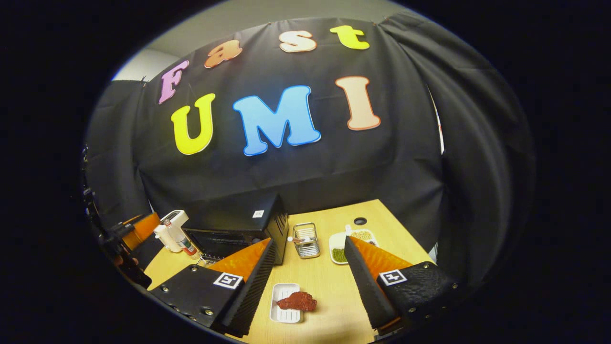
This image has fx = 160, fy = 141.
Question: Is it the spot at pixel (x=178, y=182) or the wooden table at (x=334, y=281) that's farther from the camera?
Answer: The spot at pixel (x=178, y=182).

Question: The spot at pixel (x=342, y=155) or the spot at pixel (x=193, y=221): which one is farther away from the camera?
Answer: The spot at pixel (x=342, y=155).

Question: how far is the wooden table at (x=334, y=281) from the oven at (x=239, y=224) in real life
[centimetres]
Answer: 32.6 cm.

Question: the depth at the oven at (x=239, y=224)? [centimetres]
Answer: 38.1 cm.

